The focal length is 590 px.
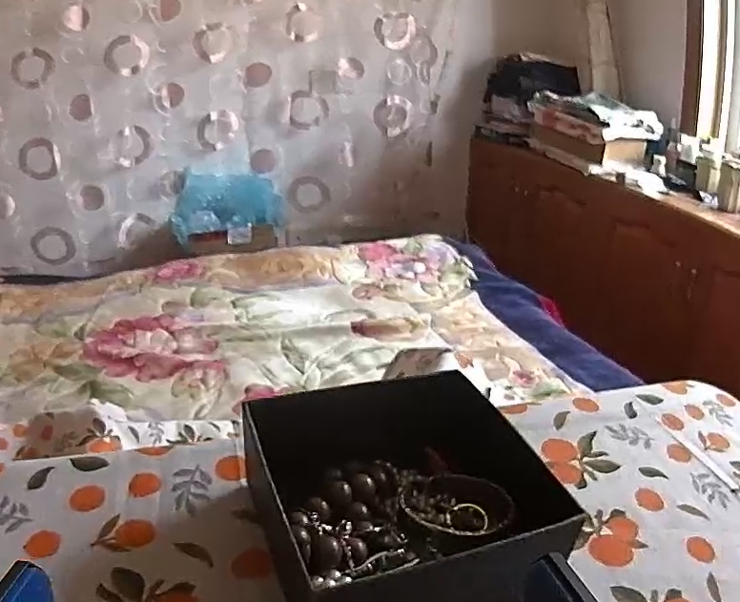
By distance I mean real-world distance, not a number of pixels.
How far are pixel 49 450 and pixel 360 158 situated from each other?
5.694 ft

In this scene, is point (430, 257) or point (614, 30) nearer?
point (430, 257)

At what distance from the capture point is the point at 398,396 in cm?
32.3

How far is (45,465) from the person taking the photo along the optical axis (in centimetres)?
30.7

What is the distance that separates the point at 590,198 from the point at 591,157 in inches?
5.23

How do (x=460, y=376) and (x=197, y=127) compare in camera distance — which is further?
(x=197, y=127)

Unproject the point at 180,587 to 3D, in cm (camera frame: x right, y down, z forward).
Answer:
(-8.8, 13.4, 24.2)

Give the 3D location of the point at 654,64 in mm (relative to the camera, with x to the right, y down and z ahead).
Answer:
(1045, -887, 1838)

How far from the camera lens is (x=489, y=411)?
304mm

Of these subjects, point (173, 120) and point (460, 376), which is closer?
point (460, 376)

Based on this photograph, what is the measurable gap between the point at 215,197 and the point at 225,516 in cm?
183.7

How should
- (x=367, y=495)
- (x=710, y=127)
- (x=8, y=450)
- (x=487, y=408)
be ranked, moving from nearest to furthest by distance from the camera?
1. (x=367, y=495)
2. (x=487, y=408)
3. (x=8, y=450)
4. (x=710, y=127)

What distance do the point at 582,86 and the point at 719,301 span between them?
109.3 cm

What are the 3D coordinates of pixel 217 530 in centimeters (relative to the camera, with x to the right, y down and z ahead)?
(-7.7, 11.8, 27.9)

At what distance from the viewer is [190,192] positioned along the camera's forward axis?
6.536 ft

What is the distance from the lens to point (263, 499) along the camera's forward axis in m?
0.265

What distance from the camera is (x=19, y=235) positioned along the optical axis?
1786 mm

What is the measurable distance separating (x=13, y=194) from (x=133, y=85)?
0.553 m

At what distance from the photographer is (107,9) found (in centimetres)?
163.7

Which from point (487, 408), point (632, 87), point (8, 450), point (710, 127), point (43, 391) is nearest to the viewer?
point (487, 408)

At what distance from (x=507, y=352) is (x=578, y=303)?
33.59 inches

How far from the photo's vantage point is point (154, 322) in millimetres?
1137

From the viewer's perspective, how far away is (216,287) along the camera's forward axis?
1.300m
